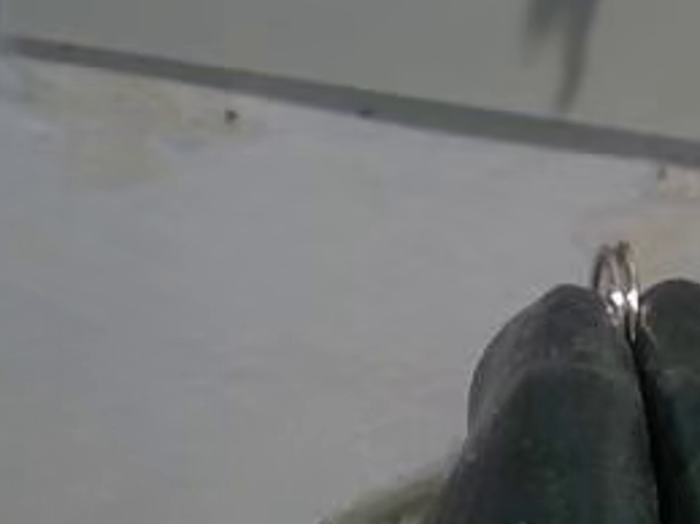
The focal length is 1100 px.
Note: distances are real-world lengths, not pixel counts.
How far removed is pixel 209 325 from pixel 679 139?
0.634ft

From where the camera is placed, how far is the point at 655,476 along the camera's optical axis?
70 mm

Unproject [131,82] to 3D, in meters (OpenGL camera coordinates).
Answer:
(-0.077, 0.065, -0.414)

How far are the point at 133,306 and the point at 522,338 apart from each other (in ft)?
1.220

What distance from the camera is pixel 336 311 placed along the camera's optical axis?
16.73 inches

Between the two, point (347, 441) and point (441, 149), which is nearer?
point (441, 149)

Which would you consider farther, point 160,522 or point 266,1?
point 160,522

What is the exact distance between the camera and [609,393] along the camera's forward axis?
2.83 inches

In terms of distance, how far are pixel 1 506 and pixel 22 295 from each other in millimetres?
97

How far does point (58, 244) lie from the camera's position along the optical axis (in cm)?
44.2

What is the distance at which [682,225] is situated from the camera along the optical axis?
0.384 m

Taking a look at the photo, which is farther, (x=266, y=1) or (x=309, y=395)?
(x=309, y=395)

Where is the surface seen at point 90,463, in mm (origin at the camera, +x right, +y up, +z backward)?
(-104, -82, -470)

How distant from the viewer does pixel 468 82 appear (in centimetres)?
38.4

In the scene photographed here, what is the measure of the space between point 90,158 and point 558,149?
174mm

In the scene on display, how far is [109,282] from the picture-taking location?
442mm

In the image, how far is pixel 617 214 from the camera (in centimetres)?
38.8
